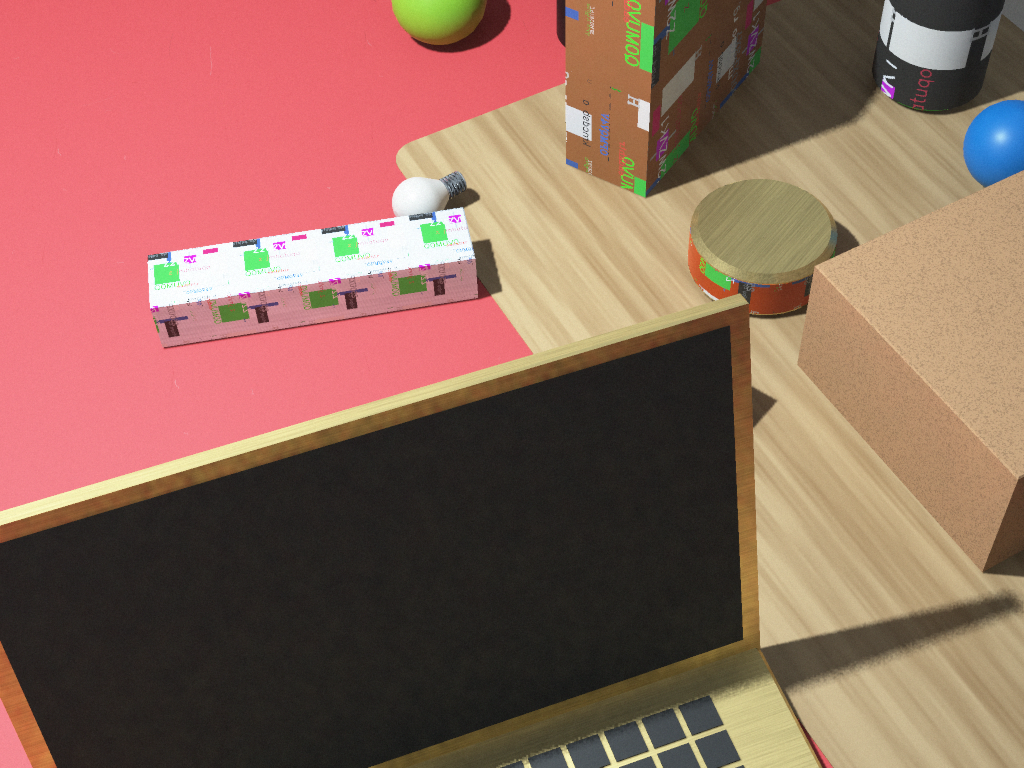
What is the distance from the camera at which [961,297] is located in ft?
2.622

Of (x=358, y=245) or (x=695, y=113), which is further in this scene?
(x=695, y=113)

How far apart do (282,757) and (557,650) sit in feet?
0.434

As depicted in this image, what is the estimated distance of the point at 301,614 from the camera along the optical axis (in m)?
0.649

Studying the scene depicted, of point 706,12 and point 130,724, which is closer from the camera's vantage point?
point 130,724

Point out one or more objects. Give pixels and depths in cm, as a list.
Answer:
- can (760,244): 89.3 cm
- box (311,277): 88.6 cm

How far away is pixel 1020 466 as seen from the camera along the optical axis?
28.81 inches

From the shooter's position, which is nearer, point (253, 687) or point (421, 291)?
point (253, 687)

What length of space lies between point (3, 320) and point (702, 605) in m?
0.459

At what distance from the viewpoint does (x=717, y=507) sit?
0.694 m

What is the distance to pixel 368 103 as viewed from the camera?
1.034m

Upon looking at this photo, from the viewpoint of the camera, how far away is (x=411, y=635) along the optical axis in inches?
26.63

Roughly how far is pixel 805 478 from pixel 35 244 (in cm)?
48.9

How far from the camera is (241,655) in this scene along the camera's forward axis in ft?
2.136

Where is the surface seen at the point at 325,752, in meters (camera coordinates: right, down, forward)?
(-0.084, 0.166, 0.699)

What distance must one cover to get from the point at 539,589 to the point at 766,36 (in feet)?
1.726

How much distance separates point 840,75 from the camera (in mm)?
1036

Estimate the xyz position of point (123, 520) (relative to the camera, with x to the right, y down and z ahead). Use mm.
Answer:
(-149, 52, 595)
